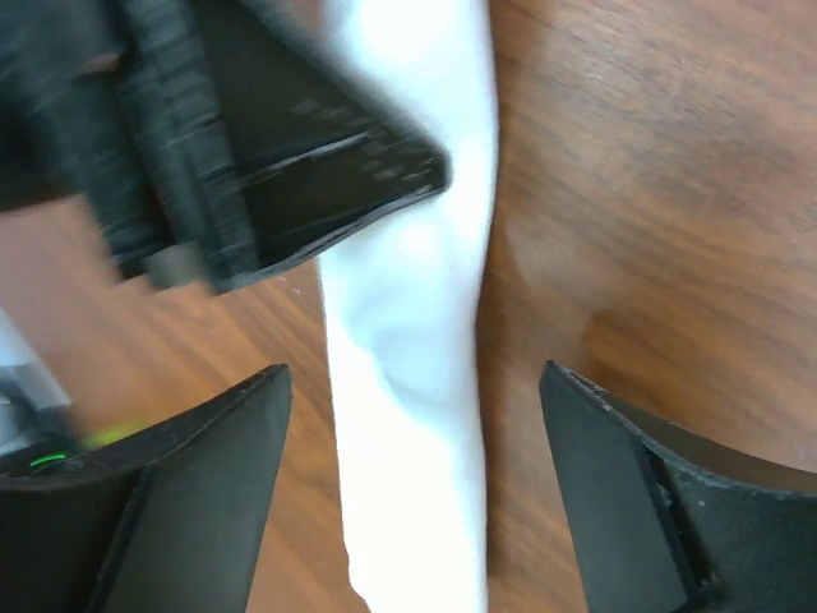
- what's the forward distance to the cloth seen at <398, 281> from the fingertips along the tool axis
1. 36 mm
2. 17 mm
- 1.
